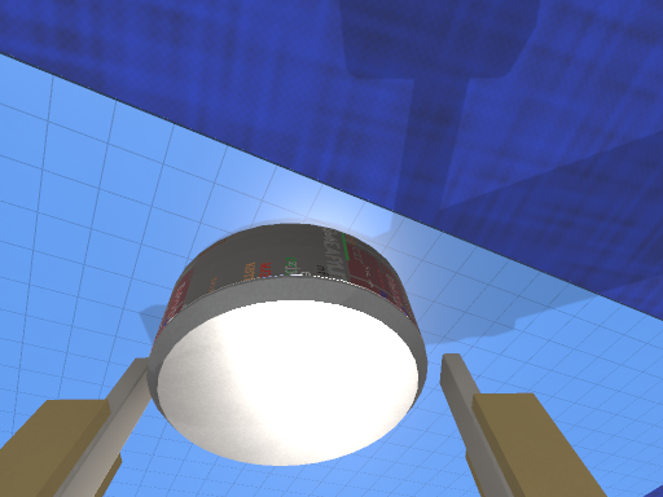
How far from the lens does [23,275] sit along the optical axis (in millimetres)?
133

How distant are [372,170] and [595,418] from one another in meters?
0.18

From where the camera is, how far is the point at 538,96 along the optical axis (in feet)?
0.38

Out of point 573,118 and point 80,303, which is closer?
point 573,118

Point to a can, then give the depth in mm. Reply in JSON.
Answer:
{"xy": [286, 347], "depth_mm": 112}

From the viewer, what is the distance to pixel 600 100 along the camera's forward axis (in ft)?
0.39

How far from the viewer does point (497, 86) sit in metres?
0.11

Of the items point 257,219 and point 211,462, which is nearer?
point 257,219

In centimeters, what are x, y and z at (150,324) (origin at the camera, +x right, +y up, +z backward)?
(-6.5, -2.7, -14.9)

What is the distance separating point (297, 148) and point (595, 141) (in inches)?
3.56

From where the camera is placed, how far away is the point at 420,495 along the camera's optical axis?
24.0 cm

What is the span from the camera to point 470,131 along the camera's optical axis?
12.0 cm

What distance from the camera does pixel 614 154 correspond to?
0.421 ft

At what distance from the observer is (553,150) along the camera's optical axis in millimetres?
126

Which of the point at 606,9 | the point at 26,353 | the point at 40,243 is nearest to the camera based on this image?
the point at 606,9

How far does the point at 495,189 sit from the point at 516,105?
2.6 centimetres

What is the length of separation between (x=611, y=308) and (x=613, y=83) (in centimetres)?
9.2

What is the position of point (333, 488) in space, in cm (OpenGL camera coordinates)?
(0.1, -13.2, -22.7)
